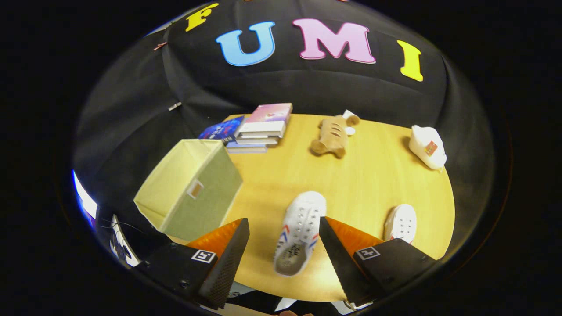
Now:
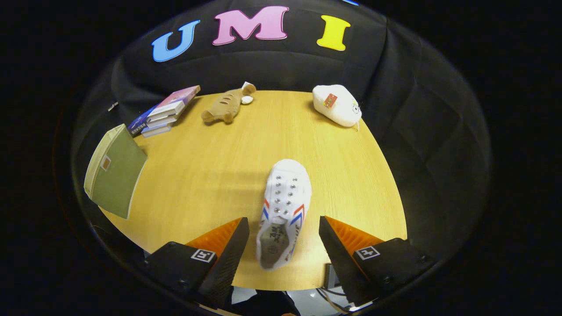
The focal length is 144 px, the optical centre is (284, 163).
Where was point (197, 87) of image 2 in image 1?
[290, 106]
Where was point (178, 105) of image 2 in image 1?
[282, 127]
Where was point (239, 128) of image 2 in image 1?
[351, 165]
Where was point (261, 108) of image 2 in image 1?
[366, 142]
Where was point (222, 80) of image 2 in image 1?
[313, 100]
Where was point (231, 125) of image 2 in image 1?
[342, 159]
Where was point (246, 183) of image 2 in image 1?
[369, 225]
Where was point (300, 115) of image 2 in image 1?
[399, 155]
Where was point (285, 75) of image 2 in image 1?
[376, 104]
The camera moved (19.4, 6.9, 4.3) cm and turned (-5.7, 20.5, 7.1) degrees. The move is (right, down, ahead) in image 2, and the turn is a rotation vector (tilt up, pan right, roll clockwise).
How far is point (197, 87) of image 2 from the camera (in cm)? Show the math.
In image 1: (290, 106)
Lens distortion: too large to triangulate
Depth by eye ≈ 50.2 cm
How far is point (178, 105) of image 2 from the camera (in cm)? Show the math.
In image 1: (282, 127)
Lens distortion: too large to triangulate
Depth by eye ≈ 37.7 cm
